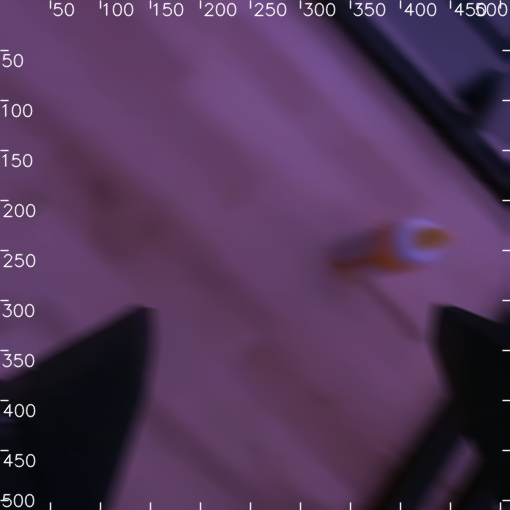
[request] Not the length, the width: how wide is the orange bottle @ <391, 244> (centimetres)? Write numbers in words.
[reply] Three centimetres
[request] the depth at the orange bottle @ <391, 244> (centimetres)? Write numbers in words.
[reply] Twenty-eight centimetres
